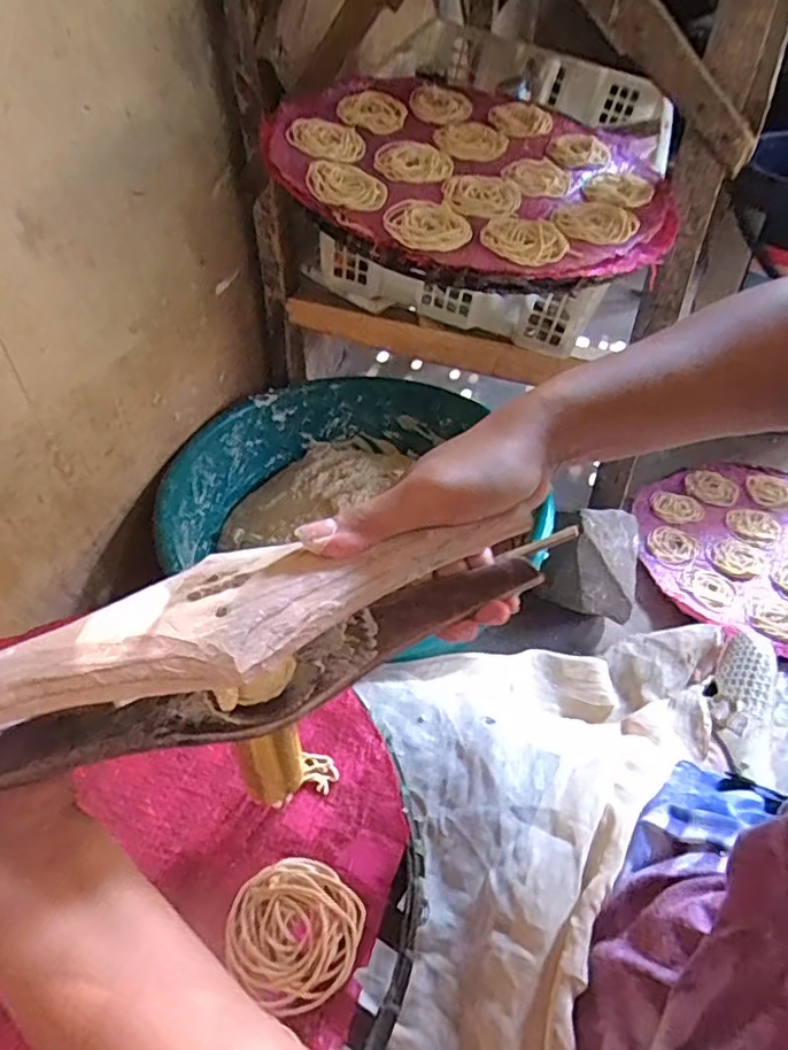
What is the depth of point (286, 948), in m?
0.339
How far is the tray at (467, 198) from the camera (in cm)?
58.1
